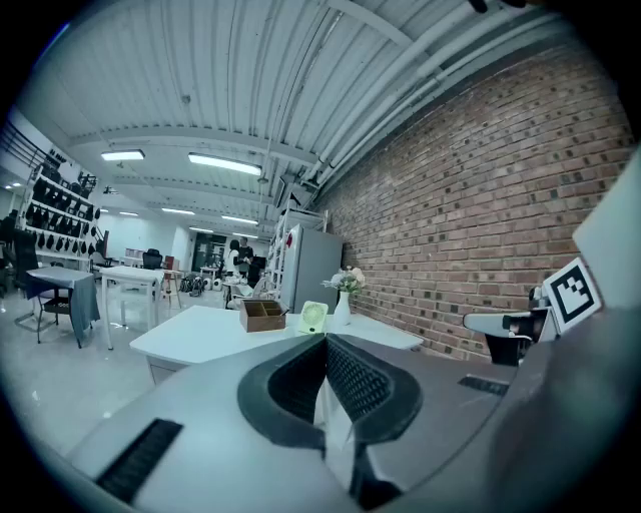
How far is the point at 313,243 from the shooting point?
1.547 m

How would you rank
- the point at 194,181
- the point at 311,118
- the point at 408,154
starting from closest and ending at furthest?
the point at 408,154
the point at 311,118
the point at 194,181

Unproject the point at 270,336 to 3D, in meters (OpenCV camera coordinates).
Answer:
(-0.226, 0.333, 0.597)

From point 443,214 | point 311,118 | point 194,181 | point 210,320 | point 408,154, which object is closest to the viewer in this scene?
point 210,320

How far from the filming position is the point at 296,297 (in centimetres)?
145.1

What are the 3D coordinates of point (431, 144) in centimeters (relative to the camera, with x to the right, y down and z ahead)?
(79.1, -84.2, 81.5)

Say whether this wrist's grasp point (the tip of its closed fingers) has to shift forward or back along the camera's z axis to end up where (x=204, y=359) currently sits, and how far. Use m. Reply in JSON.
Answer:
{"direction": "forward", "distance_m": 0.221}

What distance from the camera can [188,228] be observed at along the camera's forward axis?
11.609 feet

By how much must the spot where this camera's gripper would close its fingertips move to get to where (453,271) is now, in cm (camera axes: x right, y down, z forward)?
(71.1, 1.2, 57.9)

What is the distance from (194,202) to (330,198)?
409.9 cm

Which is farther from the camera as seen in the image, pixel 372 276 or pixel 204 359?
pixel 372 276

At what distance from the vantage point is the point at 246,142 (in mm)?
1691

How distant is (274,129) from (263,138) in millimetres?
251

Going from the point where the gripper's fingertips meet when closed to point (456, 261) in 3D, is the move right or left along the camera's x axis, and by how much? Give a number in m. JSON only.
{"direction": "right", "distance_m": 0.725}

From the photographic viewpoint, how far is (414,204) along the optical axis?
3.175 feet

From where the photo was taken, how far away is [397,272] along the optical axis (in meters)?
1.056

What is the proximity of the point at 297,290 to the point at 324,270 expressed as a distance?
1.126ft

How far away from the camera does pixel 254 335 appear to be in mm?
576

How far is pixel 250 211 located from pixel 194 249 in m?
2.015

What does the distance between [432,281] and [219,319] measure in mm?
1209

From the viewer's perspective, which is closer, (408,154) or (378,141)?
(408,154)

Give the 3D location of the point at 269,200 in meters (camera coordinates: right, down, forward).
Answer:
(-1.332, -1.461, 3.539)

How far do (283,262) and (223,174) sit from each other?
2.509 metres

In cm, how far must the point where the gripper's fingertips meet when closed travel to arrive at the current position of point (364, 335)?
73.4

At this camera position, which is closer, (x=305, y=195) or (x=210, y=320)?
(x=210, y=320)

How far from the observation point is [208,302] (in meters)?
2.991

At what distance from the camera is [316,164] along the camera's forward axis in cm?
184.5
